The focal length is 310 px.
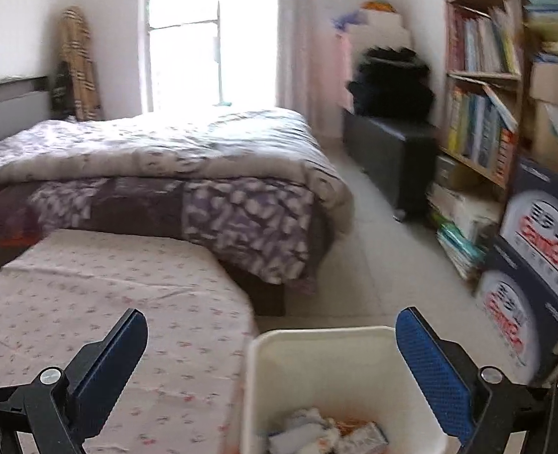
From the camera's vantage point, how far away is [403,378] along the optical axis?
0.373 meters

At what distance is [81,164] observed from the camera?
29.29 inches

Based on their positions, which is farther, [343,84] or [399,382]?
[343,84]

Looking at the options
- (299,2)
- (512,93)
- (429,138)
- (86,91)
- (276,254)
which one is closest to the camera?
(276,254)

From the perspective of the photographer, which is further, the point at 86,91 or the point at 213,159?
the point at 86,91

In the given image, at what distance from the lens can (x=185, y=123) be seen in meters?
1.371

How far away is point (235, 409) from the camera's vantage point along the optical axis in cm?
29.7

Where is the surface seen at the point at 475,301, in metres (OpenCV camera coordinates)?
(0.615, 0.232, 0.798)

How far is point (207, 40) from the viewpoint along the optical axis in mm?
2313

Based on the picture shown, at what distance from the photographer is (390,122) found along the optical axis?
1.459m

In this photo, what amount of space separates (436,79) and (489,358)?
1575mm

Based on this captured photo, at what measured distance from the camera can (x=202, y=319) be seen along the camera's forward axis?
0.428m

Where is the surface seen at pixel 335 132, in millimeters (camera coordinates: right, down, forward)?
(495, -818, 2560)

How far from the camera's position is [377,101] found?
1.612 meters

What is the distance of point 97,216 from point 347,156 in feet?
6.465

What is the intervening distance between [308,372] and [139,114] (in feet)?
9.273

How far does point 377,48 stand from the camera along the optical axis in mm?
1701

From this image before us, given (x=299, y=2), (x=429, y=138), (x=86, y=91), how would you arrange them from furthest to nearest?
(x=86, y=91) > (x=299, y=2) > (x=429, y=138)

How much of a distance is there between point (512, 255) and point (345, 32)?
1.881 metres

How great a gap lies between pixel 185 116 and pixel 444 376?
1.832 metres

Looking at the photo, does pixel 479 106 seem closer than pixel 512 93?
No

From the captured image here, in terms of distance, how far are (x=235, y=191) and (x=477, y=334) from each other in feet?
2.474

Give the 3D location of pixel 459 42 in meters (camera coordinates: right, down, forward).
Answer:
(0.678, -0.688, 0.846)
